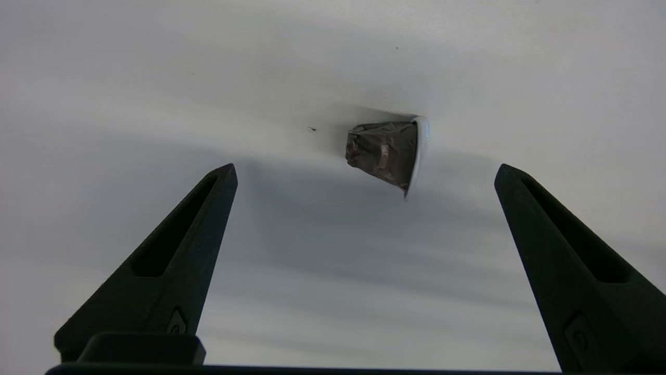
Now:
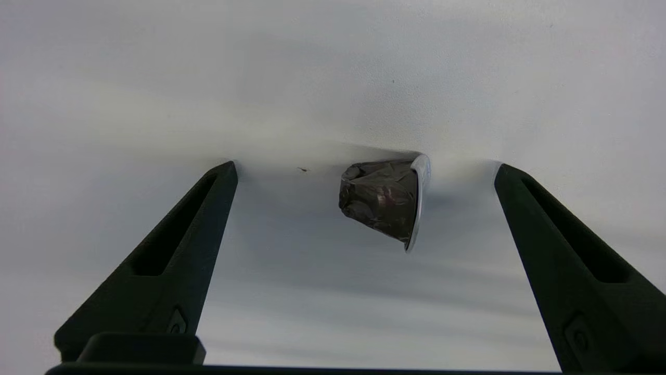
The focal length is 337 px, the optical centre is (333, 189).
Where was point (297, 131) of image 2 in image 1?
[309, 95]
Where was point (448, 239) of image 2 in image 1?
[443, 205]
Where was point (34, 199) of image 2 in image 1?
[64, 154]
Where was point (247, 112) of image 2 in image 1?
[265, 75]
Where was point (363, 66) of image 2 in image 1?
[370, 35]
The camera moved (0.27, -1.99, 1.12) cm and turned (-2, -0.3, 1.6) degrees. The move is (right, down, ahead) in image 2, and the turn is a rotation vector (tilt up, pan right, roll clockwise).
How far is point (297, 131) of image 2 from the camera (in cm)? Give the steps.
Match in image 1: (309, 95)
Lens distortion: small
Corrected for the turn = (309, 95) rotated by (2, 0.3, -1.6) degrees = (308, 83)
Shift in y = 83 − 131 = -48 px
Pixels from centre = 83 − 189 = -106 px
Depth = (focal length × move down − pixels from centre × move ahead) ÷ shift = (337 × (-1.99) − (-106) × 1.12) ÷ (-48) = (-670.63 − (-118.72)) ÷ (-48) = -551.91 ÷ (-48) = 11.5 cm
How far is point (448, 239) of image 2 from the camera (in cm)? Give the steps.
Match in image 1: (443, 205)
Lens distortion: small
Corrected for the turn = (443, 205) rotated by (2, 0.3, -1.6) degrees = (445, 190)
Shift in y = 190 − 239 = -49 px
Pixels from centre = 190 − 189 = 1 px
Depth = (focal length × move down − pixels from centre × move ahead) ÷ shift = (337 × (-1.99) − 1 × 1.12) ÷ (-49) = (-670.63 − 1.12) ÷ (-49) = -671.75 ÷ (-49) = 13.7 cm
